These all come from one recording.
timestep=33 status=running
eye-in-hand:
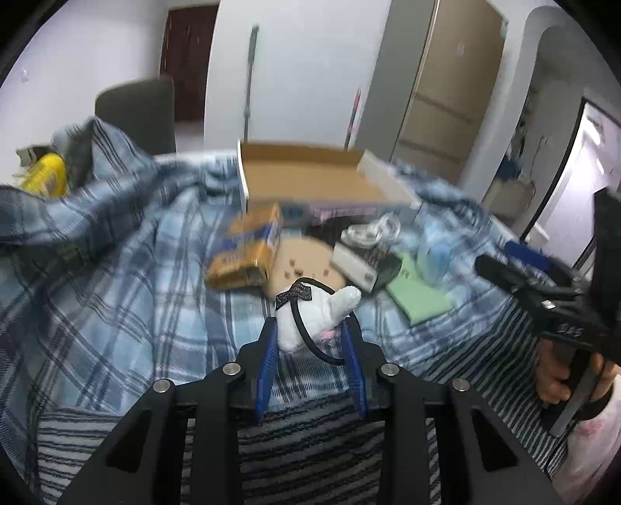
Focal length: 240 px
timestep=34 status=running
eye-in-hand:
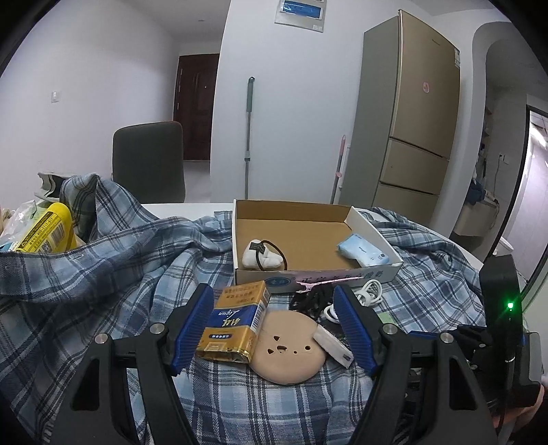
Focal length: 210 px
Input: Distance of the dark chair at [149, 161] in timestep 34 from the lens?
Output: ~81.8 cm
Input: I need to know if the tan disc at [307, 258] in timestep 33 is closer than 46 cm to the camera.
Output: Yes
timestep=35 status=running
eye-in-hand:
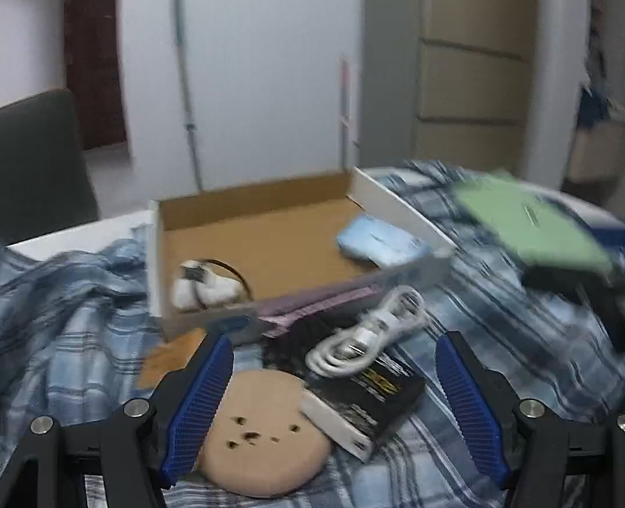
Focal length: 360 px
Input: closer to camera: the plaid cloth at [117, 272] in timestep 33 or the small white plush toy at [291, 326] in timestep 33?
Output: The small white plush toy
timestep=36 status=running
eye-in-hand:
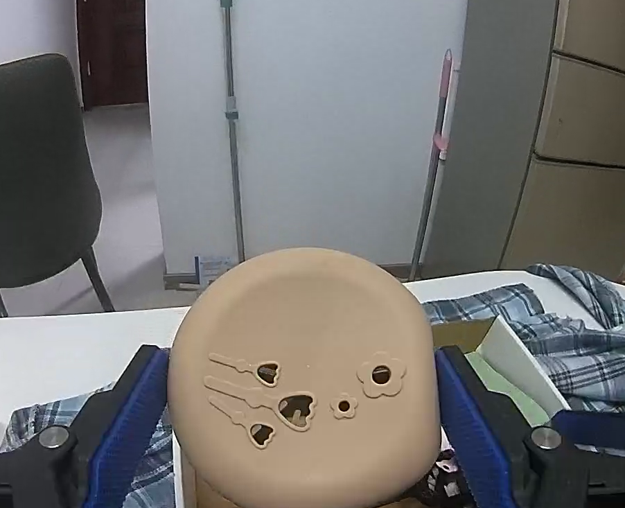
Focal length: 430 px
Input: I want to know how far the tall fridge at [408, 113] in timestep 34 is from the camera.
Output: ~78.6 cm
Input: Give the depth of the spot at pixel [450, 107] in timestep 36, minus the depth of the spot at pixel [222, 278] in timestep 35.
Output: 100.1 cm
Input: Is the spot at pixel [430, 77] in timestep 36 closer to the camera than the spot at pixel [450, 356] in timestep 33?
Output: No
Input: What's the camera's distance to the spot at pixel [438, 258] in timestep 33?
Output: ~21.5 cm
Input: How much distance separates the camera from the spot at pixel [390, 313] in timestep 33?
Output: ~20.5 cm
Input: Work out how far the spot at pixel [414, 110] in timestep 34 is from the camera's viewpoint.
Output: ~77.2 cm
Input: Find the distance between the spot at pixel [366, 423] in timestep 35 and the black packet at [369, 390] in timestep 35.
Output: ~2.3 cm
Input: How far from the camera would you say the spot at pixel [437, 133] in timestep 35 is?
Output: ~105.7 cm
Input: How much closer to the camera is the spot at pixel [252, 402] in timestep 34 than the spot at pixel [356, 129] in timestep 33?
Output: 122.8 cm
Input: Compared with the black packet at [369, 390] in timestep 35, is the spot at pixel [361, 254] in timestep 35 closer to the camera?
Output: No
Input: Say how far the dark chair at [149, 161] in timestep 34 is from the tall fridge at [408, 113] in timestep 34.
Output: ~129.1 cm
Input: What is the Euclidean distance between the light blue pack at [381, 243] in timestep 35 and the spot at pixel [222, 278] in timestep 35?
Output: ~14.0 cm
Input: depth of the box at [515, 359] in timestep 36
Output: ~28.6 cm
